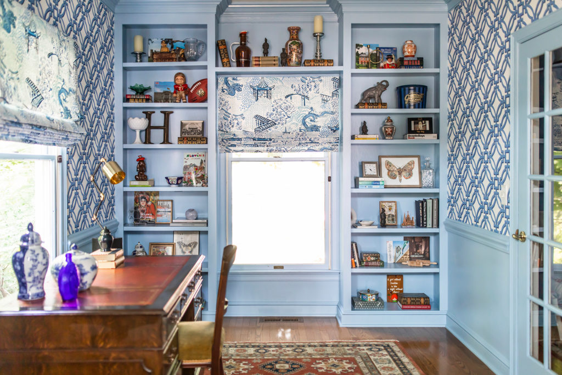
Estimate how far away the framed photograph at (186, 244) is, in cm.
416.0
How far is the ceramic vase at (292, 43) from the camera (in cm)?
400.8
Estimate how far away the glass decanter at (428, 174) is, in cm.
403.5
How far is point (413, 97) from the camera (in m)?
3.969
